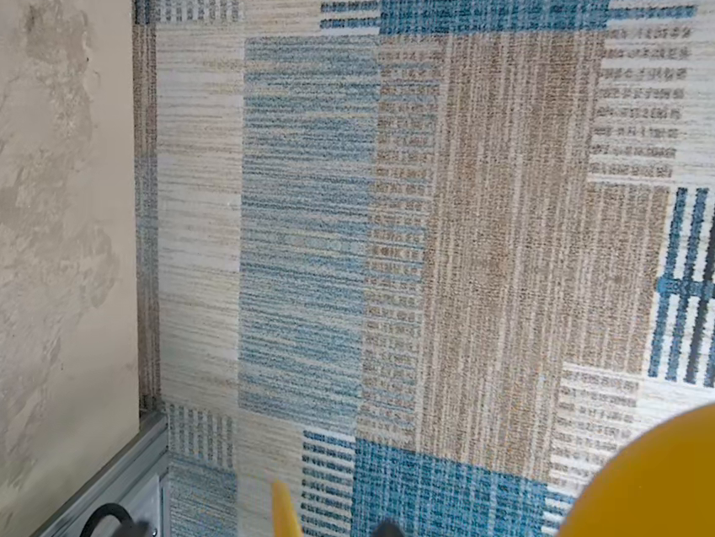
Given the point at (669, 284) and the point at (188, 182), return the one closer to the camera. Use a full sentence. -> Weighing the point at (669, 284) against the point at (188, 182) for camera distance, the nearer is the point at (669, 284).
Determine whether the point at (2, 103) is positioned farther from the camera than the point at (162, 226). -> nope
Guess how far the point at (483, 383) is from the lens. I need it in inches. Use a full sentence. -> The point at (483, 383) appears at a camera distance of 23.8 inches.
In this picture, how far from the camera is the point at (126, 132) in inches? Use a full sentence. -> The distance between the lens and the point at (126, 132) is 21.6 inches.
What's the camera's distance to the point at (226, 67) in inches? Use a full sentence. -> The point at (226, 67) lies at roughly 23.3 inches from the camera.
Estimate the real-world distance between the point at (126, 132) and the point at (483, 383). I need it in inches. Use a full sentence. -> As the crow flies, the point at (126, 132) to the point at (483, 383) is 17.1 inches.
